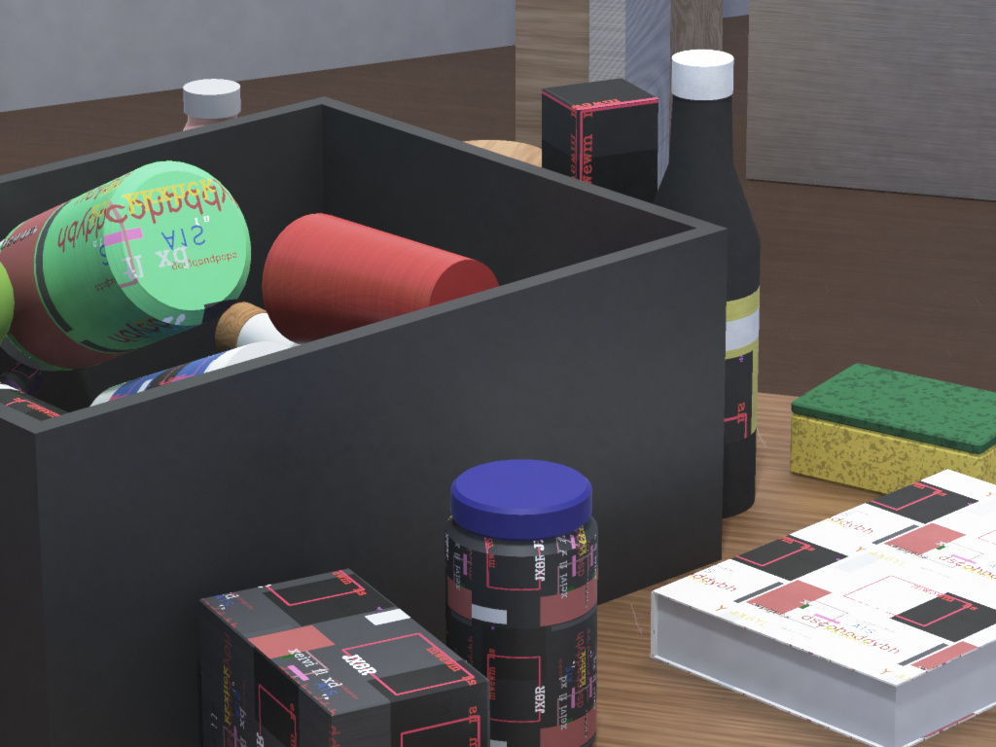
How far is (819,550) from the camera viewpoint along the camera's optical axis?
1.850 meters

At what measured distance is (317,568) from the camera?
174.4cm

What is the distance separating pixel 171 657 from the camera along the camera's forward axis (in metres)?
1.699

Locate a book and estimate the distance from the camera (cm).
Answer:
(853, 616), 177.8 cm

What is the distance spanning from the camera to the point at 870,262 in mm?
5075

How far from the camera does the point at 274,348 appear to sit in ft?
5.807

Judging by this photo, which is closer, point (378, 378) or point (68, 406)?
point (378, 378)

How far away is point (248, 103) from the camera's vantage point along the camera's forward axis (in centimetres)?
575.7

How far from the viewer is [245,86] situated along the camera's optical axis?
230.05 inches

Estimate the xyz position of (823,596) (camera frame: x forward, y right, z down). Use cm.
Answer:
(179.9, 14.8, 10.2)

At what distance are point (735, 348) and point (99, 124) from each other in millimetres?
3790

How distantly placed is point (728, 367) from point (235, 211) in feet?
0.890

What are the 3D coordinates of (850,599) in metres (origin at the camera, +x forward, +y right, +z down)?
(1.796, 0.160, 0.103)

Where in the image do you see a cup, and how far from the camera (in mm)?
(357, 277), 1865 mm

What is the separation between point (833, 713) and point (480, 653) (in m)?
0.169

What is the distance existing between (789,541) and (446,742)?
302 millimetres

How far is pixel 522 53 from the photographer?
16.113 ft

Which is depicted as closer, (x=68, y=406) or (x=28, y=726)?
(x=28, y=726)

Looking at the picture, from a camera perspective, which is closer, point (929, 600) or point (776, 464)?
point (929, 600)
